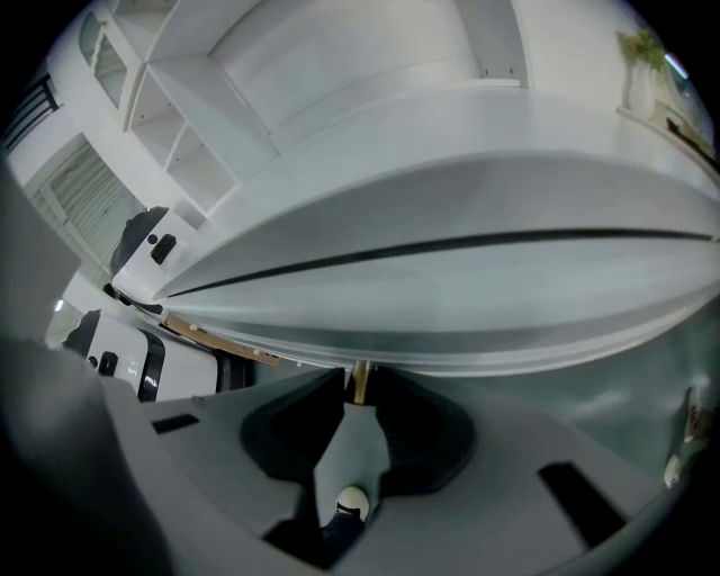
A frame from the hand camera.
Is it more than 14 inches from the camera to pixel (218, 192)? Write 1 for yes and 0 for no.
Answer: 1
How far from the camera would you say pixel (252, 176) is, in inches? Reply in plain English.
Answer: In this image, the depth of pixel (252, 176) is roughly 16.1 inches.
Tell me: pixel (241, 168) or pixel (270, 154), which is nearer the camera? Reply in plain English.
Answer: In the depth comparison of pixel (241, 168) and pixel (270, 154), the closer one is pixel (241, 168).
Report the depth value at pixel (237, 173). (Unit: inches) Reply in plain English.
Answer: In this image, the depth of pixel (237, 173) is roughly 14.5 inches.
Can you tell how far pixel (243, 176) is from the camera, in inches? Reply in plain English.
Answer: From where the picture was taken, pixel (243, 176) is about 15.1 inches away.
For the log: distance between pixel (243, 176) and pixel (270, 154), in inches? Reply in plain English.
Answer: Going straight from pixel (243, 176) to pixel (270, 154) covers 6.1 inches.
